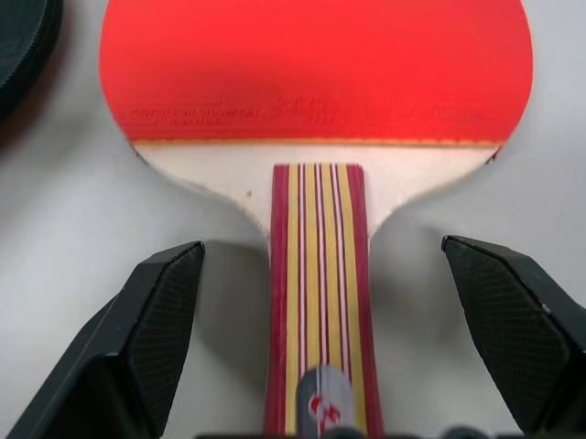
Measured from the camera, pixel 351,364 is 7.7 centimeters away.
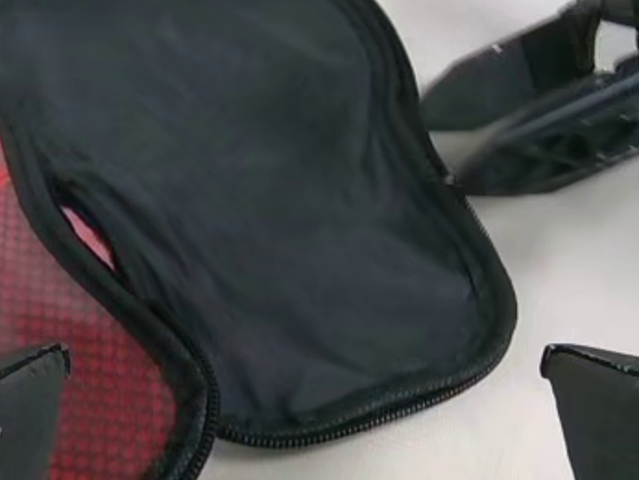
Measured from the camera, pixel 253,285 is 23.0 centimeters away.
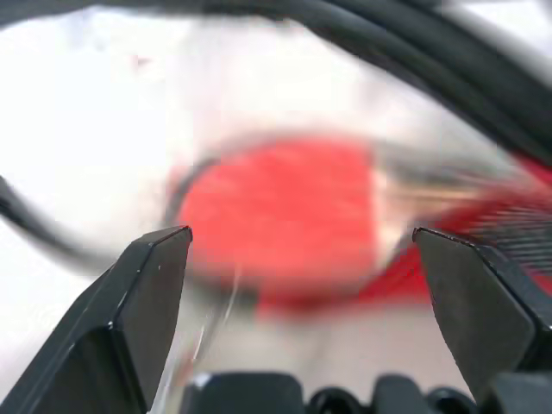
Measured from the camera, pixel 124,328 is 6.0 centimeters away.
